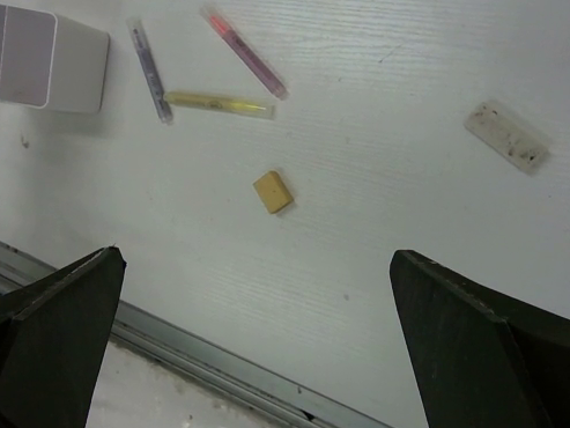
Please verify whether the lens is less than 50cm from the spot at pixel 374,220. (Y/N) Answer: Y.
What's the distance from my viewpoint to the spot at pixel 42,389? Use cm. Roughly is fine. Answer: 9cm.
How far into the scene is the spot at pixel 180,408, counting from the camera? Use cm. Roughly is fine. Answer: 48cm.
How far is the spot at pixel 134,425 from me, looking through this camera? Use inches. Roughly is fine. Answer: 20in.
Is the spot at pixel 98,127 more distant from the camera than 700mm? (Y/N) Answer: N.
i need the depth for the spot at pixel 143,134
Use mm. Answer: 466mm.
